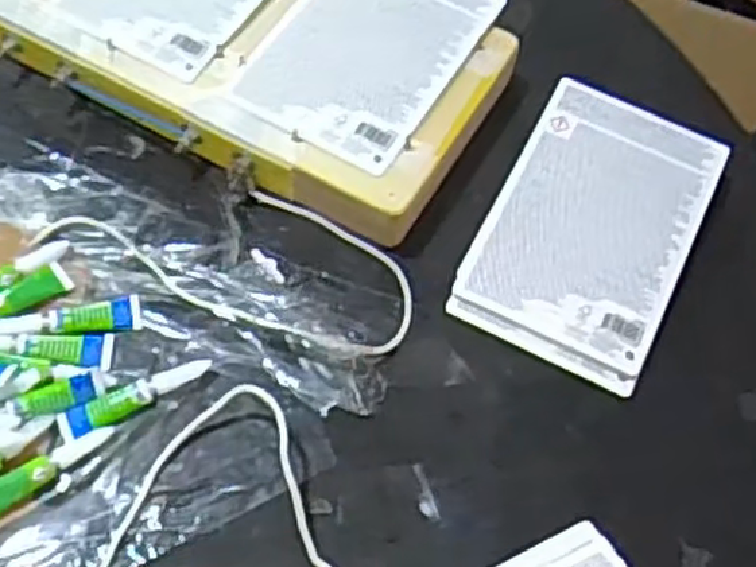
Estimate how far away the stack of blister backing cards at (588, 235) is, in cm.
58.8
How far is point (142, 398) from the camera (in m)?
0.516
